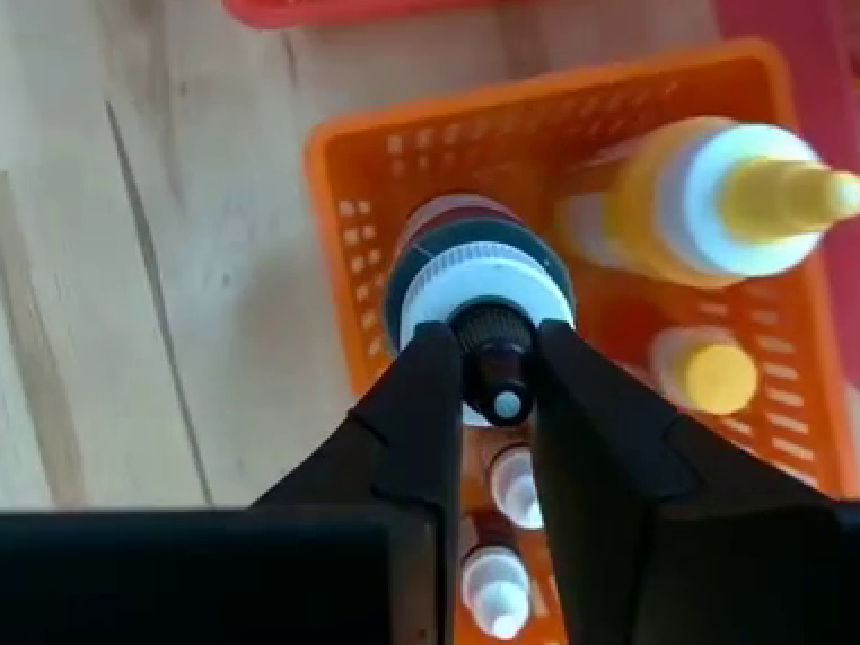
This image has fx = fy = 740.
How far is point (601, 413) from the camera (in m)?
0.076
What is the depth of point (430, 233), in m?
0.134
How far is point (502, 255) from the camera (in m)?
0.118
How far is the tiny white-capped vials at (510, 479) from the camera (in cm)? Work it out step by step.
True size ≈ 2.1 cm
Opposite edges: (505, 449), (520, 528)
Size in the image = √((520 - 505)² + (528 - 449)²) = 80 px
Depth = focal length · true size / size in the image = 740 · 2.1 / 80 = 19.4 cm
